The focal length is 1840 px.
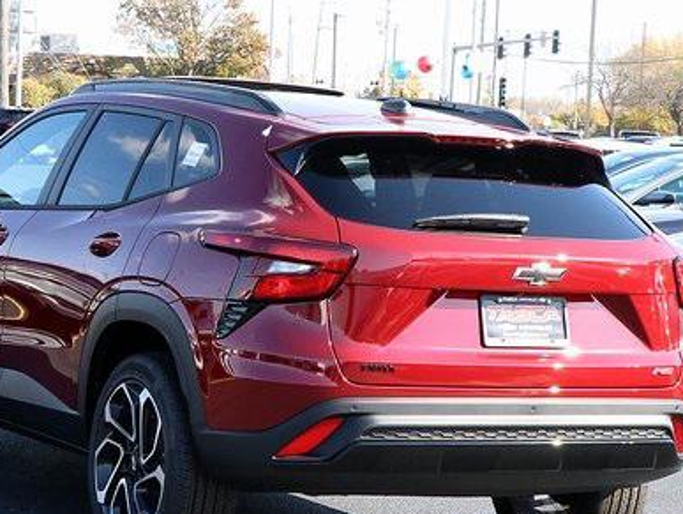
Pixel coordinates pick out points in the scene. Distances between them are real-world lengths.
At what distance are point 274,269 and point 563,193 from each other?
118 cm

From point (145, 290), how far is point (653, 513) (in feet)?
9.58

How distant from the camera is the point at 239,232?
19.9 feet

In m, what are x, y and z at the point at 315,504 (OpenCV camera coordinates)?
(-0.11, 1.08, 7.98)

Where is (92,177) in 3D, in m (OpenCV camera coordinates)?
(-0.97, -0.31, 7.15)

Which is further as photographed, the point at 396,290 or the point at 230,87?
the point at 230,87

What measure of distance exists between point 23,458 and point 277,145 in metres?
3.07

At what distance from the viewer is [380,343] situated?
19.3 feet

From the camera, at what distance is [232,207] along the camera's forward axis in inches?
244

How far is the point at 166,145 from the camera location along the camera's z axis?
22.4ft

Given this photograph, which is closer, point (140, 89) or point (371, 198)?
point (371, 198)

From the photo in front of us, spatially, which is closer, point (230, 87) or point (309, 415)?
point (309, 415)

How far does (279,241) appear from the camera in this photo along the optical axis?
19.4ft

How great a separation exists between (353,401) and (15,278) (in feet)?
6.72

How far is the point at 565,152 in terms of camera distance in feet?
21.5

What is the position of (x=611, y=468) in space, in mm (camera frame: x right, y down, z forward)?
(919, 722, 6284)

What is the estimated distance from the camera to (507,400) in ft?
19.7

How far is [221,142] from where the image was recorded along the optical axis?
6.48 m

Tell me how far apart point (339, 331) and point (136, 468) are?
1092 mm

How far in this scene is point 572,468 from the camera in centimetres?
619

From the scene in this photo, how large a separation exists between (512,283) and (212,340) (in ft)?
3.29
